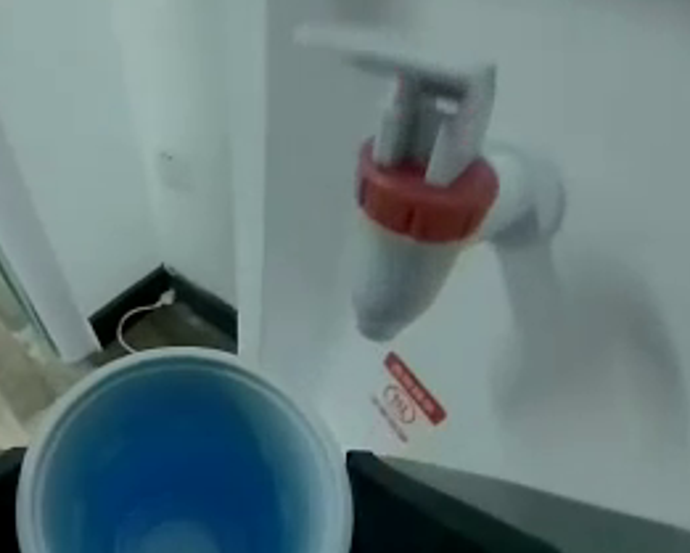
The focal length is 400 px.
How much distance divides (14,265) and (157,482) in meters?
0.605

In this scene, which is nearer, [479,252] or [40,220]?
[479,252]

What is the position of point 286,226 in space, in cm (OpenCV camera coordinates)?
(-2.2, -1.9, 15.4)

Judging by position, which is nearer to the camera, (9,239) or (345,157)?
(345,157)

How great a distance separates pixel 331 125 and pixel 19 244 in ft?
1.946

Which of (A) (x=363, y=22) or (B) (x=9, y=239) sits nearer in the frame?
(A) (x=363, y=22)

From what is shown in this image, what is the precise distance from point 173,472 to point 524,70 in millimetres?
129

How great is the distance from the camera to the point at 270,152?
13.0 centimetres

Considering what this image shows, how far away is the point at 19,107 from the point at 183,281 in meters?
0.491

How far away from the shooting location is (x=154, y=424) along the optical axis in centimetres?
9.0

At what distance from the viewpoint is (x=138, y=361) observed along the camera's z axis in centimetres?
8.4

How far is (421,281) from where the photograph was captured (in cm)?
7.6

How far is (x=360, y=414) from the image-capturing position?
0.204 m

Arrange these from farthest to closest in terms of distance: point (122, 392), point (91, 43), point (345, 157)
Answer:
1. point (91, 43)
2. point (345, 157)
3. point (122, 392)

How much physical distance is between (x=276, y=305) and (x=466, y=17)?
5.38 inches

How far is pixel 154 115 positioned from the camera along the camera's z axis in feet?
1.777

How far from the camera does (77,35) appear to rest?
41.0cm

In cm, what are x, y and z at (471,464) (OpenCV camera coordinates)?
(4.9, 6.7, 14.8)

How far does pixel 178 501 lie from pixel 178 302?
31.36 inches

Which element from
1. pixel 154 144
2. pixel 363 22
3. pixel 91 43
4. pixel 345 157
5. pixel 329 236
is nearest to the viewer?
pixel 363 22

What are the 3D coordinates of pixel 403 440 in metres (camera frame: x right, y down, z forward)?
(0.028, 0.072, 0.181)

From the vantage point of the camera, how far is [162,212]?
0.699 m

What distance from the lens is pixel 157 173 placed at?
24.77 inches
